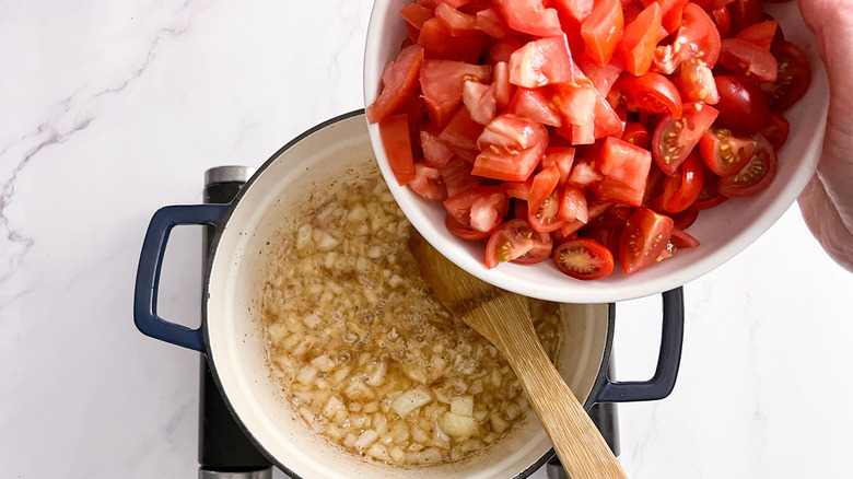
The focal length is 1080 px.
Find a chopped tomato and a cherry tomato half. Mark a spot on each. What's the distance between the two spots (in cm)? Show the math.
Chopped tomato: pixel (397, 84), depth: about 49.6 cm
Cherry tomato half: pixel (752, 172), depth: about 49.0 cm
Gap across the image: about 16.7 cm
Depth gap = 49.6 - 49.0 = 0.6 cm
Total distance = sqrt(gap across the image^2 + depth gap^2) = sqrt(16.7^2 + 0.6^2) = 16.7 cm
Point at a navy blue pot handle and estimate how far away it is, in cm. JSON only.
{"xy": [154, 268], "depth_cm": 60.0}
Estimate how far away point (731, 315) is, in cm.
74.0
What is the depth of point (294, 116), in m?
0.721
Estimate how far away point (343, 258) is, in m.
0.695
